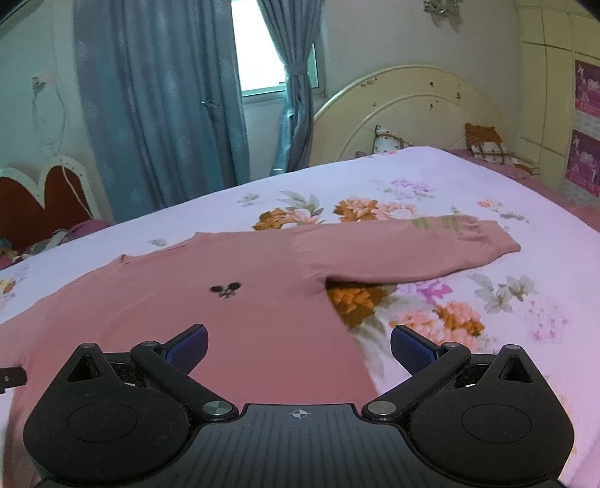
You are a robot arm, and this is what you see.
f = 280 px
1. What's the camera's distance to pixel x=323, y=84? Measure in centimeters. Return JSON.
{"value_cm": 138.0}
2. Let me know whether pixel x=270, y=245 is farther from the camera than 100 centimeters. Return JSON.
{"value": false}
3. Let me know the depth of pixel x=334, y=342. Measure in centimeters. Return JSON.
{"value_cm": 28.7}
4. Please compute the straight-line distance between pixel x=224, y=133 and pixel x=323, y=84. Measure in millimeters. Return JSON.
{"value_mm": 646}
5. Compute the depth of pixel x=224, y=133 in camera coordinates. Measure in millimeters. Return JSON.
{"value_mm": 1273}
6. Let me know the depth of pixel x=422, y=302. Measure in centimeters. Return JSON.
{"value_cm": 32.2}
